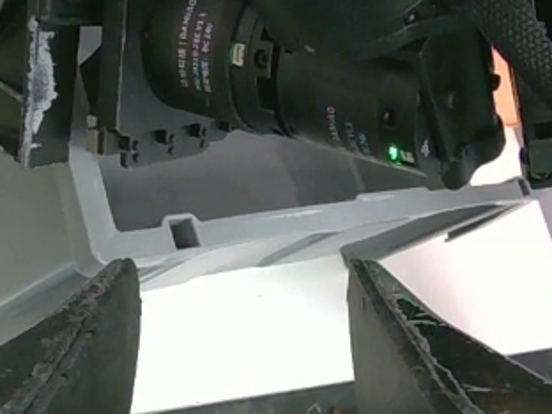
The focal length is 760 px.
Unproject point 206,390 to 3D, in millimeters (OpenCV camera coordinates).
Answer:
(-46, 120, 500)

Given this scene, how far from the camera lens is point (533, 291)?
86.5 cm

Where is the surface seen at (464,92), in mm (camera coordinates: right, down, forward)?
(51, -31, 207)

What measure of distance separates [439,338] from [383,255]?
1.887 ft

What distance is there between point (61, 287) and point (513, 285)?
627 millimetres

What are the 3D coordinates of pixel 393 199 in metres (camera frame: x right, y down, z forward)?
(0.064, -0.005, 0.420)

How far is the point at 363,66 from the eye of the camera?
214 mm

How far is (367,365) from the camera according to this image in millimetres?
118

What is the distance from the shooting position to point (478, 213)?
55.7 cm

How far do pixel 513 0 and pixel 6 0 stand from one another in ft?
0.615

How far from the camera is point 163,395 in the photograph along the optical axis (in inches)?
18.72

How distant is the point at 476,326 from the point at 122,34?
1.933 ft

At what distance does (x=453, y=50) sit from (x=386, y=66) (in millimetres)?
19

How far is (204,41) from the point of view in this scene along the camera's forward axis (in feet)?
0.798

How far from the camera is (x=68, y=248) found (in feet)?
0.971

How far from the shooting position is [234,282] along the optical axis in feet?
1.804

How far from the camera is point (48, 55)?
253mm
